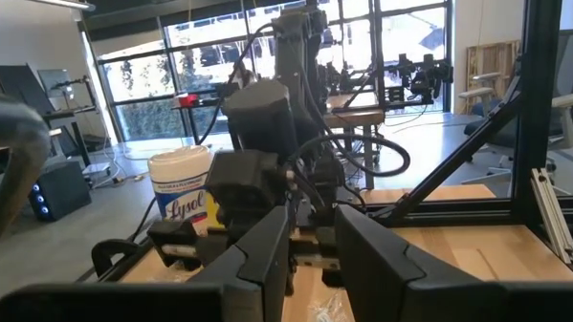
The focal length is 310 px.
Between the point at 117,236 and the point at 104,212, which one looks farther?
the point at 104,212

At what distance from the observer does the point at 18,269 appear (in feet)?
7.551

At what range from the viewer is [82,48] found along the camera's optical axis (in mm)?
5078

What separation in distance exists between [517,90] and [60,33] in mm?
6028

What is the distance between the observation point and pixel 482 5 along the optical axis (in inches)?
147.91

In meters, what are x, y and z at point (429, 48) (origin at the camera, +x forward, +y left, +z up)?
(4.168, -1.946, 1.531)

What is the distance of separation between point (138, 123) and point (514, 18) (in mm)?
5640

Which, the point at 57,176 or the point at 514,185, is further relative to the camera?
the point at 57,176

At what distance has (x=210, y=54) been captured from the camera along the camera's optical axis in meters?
4.720

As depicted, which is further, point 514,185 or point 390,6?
point 390,6

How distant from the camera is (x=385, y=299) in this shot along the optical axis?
0.067m

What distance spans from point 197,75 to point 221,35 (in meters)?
0.717

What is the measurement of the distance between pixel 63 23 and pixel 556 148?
6.297 metres

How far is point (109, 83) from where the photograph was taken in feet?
17.023

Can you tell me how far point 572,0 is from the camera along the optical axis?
10.330ft

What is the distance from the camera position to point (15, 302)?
0.035 metres

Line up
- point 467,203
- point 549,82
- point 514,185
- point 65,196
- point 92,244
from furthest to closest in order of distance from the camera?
point 65,196 > point 92,244 > point 467,203 > point 514,185 > point 549,82

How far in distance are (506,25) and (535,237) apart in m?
4.340

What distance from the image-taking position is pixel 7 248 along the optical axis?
8.748 feet

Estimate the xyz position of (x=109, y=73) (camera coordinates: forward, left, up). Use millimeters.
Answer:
(5136, 2961, 1474)

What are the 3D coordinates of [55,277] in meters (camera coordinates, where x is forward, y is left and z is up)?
(2.131, 1.602, -0.811)

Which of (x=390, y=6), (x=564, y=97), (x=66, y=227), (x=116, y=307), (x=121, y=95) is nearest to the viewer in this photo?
(x=116, y=307)

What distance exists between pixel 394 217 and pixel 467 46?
4.266 metres
